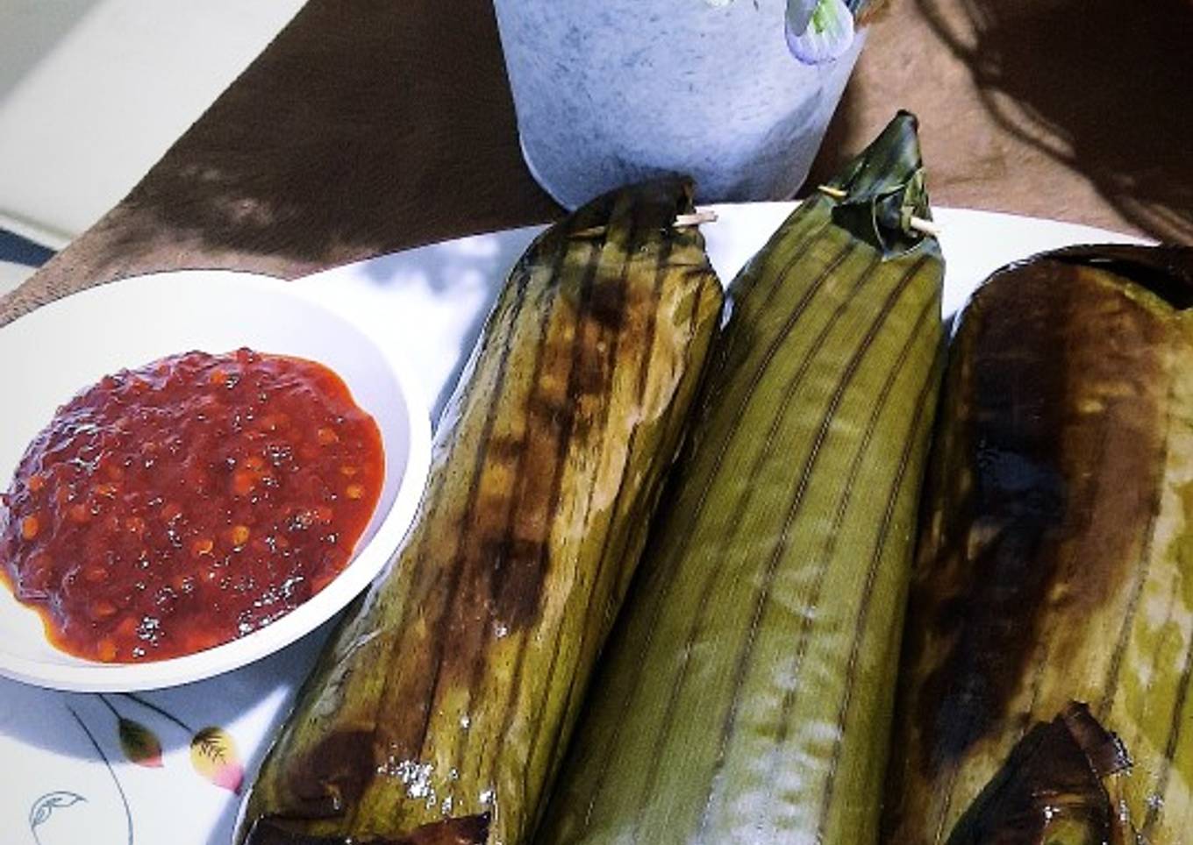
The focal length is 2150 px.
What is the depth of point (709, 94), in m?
0.46
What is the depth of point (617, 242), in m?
0.46
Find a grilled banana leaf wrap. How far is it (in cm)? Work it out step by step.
Position in the image: (777, 543)
Opposite edges: (693, 841), (908, 115)
Apparent size = √((908 − 693)² + (841 − 115)²) = 757 px
Physical size ≈ 14.5 cm
Depth = focal length × physical size / apparent size = 2150 × 14.5 / 757 = 41.2 cm
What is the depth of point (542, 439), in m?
0.42
